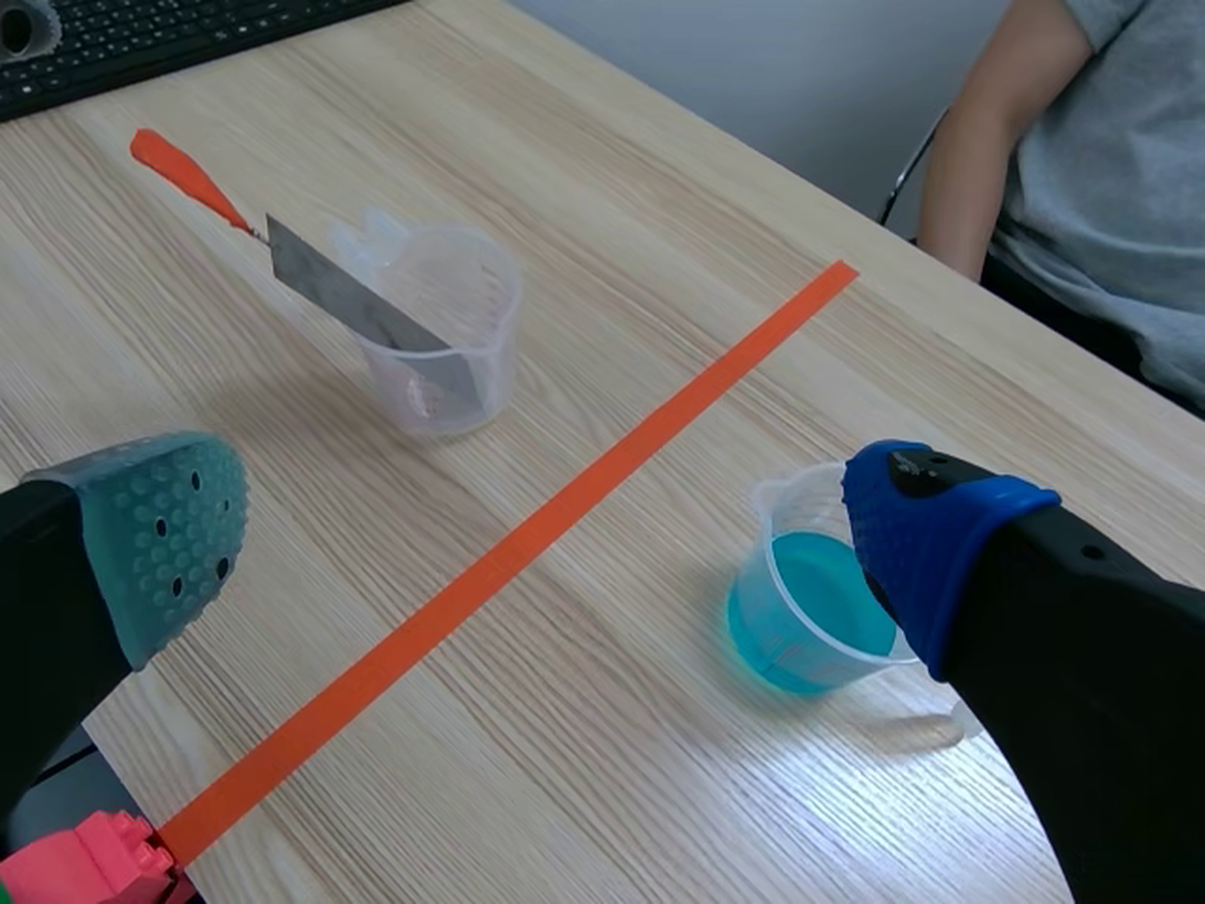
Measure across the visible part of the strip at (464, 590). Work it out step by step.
True size: about 52.9 cm
Edges: (171, 848), (839, 262)
Size in the image = sqrt((839 - 171)^2 + (848 - 262)^2) = 889 px
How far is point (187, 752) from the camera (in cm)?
32.0
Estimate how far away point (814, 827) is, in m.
0.331
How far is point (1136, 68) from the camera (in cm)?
65.8
